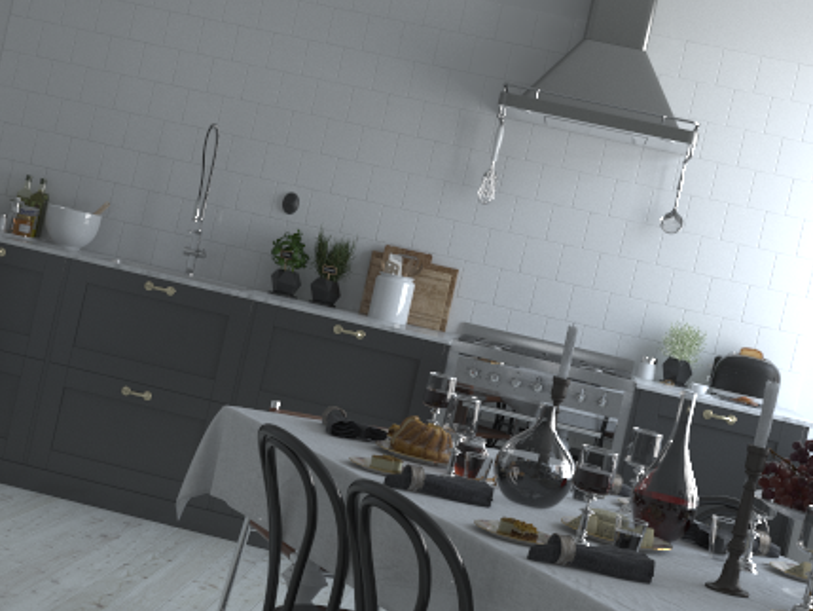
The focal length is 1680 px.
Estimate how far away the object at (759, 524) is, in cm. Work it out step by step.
Edge pixels: (759, 488), (748, 572)
Real size: about 18.8 cm
Size in pixels = sqrt((759 - 748)^2 + (572 - 488)^2) = 85 px
Depth = focal length * real size / size in pixels = 1680 * 18.8 / 85 = 371.6 cm
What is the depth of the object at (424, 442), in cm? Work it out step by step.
Edge pixels: (389, 431), (454, 447)
Real size: about 17.6 cm
Size in pixels = sqrt((454 - 389)^2 + (447 - 431)^2) = 67 px
Depth = focal length * real size / size in pixels = 1680 * 17.6 / 67 = 441.3 cm
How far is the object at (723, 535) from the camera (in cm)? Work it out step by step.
Edge pixels: (685, 538), (776, 544)
Real size: about 21.7 cm
Size in pixels = sqrt((776 - 685)^2 + (544 - 538)^2) = 91 px
Depth = focal length * real size / size in pixels = 1680 * 21.7 / 91 = 400.6 cm
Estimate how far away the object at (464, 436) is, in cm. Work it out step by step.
Edge pixels: (463, 394), (468, 478)
Real size: about 20.2 cm
Size in pixels = sqrt((468 - 463)^2 + (478 - 394)^2) = 84 px
Depth = focal length * real size / size in pixels = 1680 * 20.2 / 84 = 404.0 cm
